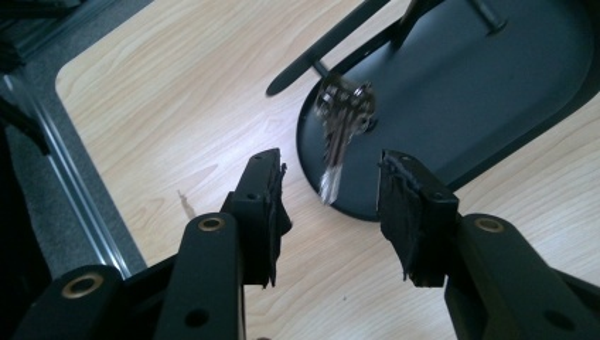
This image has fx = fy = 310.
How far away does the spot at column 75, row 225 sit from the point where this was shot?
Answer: 40.4in.
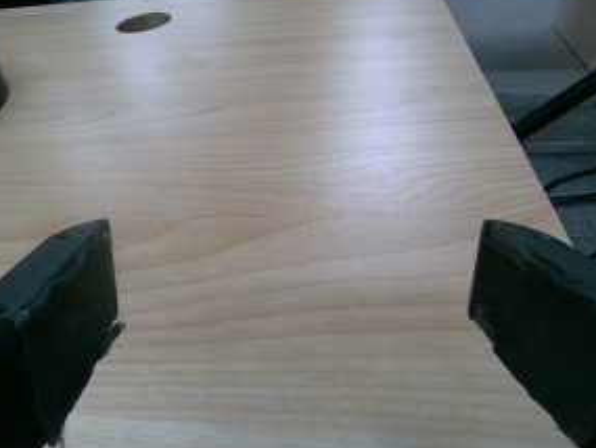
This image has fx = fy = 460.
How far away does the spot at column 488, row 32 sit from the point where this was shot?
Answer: 80.5in.
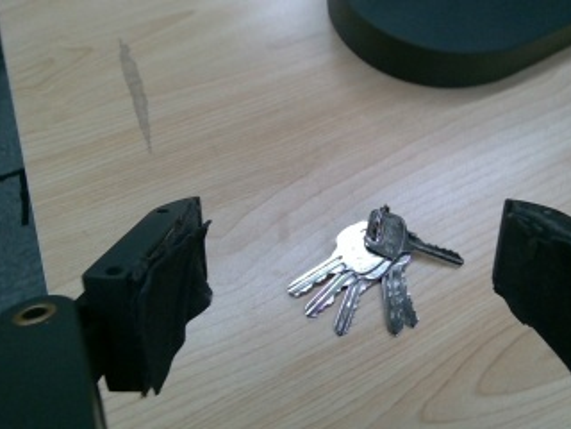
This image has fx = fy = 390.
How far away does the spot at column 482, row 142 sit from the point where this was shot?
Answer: 8.1in.
